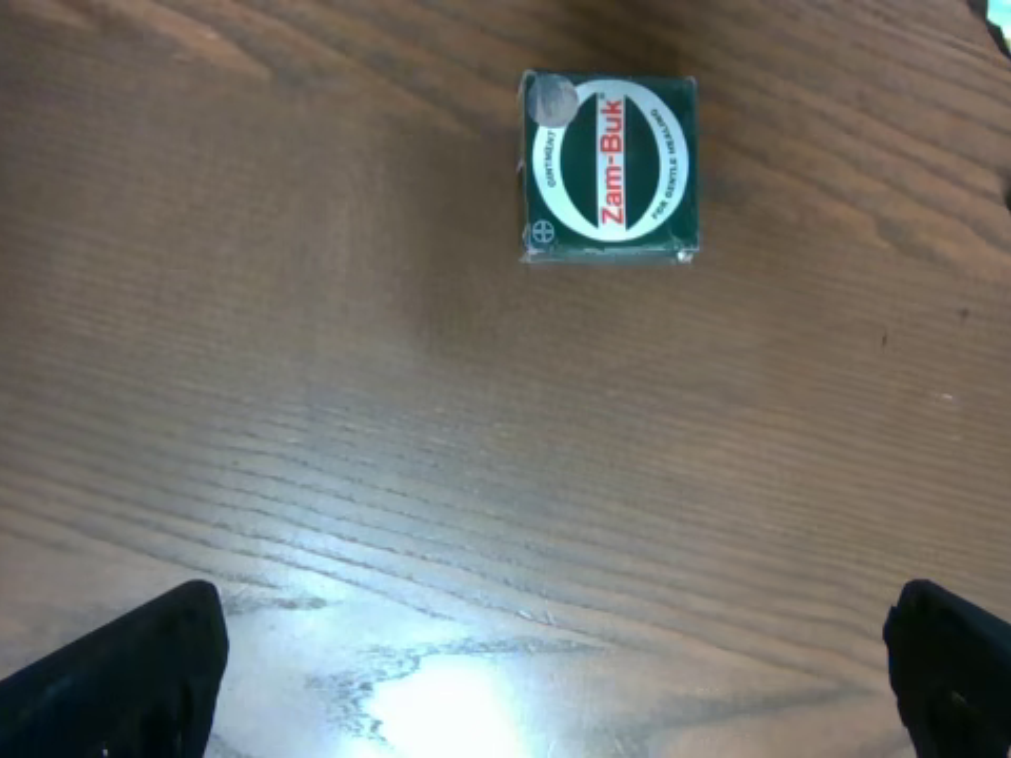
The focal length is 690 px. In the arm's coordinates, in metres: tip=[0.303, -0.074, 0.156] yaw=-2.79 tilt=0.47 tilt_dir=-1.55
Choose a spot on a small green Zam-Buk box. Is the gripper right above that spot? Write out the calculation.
Small green Zam-Buk box: pixel (611, 125)
Spot straight below the gripper: (478, 464)
Offset right in the picture ≈ 0.044 m
Offset up in the picture ≈ 0.121 m
Picture right, in the arm's axes = (cos(yaw), sin(yaw)) = (cos(-2.79), sin(-2.79)) = (-0.939, -0.344)
Picture up, in the arm's axes = (-sin(yaw), cos(yaw)) = (0.344, -0.939)
Move = offset right × picture right + offset up × picture up = 0.044 × (-0.939, -0.344) + 0.121 × (0.344, -0.939) = (0.000, -0.129) m
New position = tip + move = (0.303, -0.074) + (0.000, -0.129) = (0.303, -0.203) m
Distance to move = √(0.000² + (-0.129)²) = 0.129 m
Lined up (within 0.02 m)? 0.129 ≥ 0.02, so no
